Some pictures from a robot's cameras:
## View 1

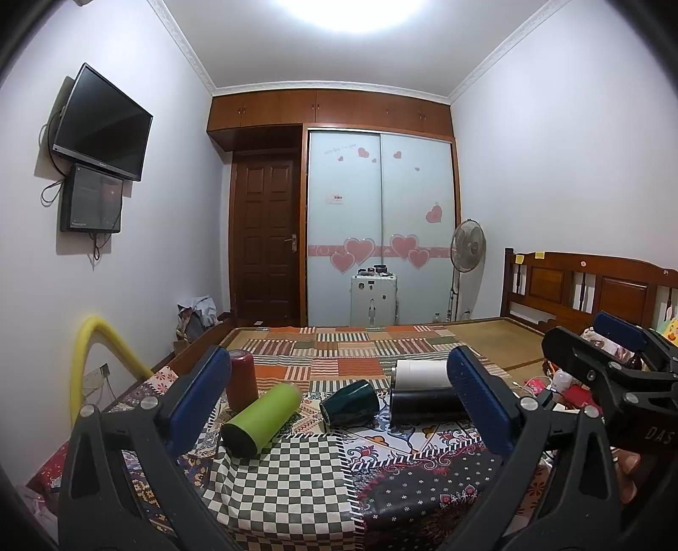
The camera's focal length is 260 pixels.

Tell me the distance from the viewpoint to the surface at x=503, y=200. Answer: around 1.69 m
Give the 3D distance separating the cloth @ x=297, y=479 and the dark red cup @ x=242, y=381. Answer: around 0.19 m
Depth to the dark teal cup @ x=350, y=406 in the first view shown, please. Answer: around 0.39 m
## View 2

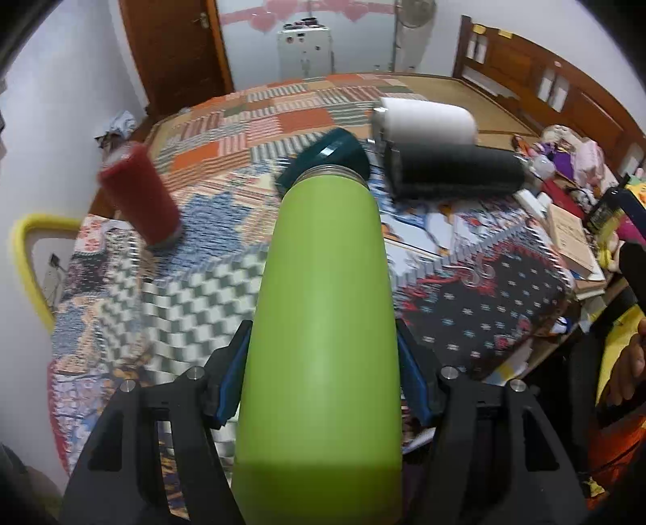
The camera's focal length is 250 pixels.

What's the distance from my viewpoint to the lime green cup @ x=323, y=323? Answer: around 0.07 m
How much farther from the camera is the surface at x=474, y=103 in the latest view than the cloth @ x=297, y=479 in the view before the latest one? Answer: 0.66 m
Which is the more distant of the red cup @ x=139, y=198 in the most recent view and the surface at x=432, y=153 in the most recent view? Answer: the surface at x=432, y=153 in the most recent view
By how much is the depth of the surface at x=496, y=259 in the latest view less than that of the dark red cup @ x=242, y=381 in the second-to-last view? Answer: 0.18 m
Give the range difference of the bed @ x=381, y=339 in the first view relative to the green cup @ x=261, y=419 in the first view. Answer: around 1.03 m
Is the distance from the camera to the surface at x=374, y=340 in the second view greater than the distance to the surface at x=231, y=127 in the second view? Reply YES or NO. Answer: NO
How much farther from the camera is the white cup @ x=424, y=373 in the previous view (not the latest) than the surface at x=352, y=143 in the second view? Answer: 0.23 m
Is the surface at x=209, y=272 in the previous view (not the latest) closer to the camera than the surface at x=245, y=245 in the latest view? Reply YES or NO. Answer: NO
